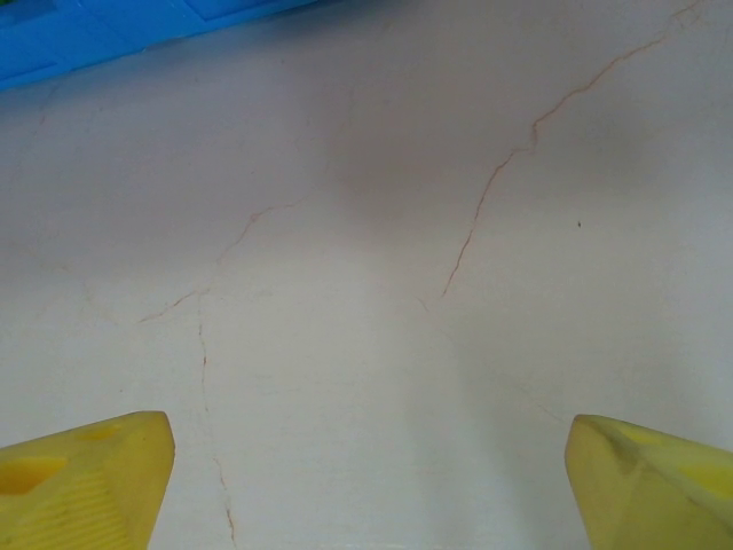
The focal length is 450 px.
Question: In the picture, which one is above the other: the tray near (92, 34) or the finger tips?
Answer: The tray near (92, 34)

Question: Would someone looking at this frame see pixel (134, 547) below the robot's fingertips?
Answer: Yes

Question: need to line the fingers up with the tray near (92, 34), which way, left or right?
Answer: Left

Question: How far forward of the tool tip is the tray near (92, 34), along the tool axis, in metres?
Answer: 0.179 metres

